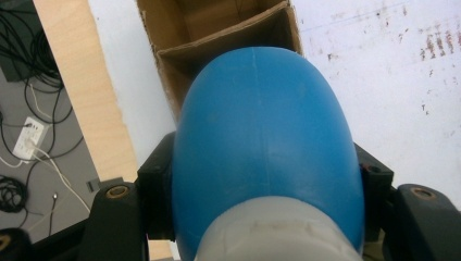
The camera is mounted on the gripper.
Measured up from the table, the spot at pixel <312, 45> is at 0.0 cm.
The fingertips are 23.3 cm off the table.
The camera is 34.3 cm above the table.
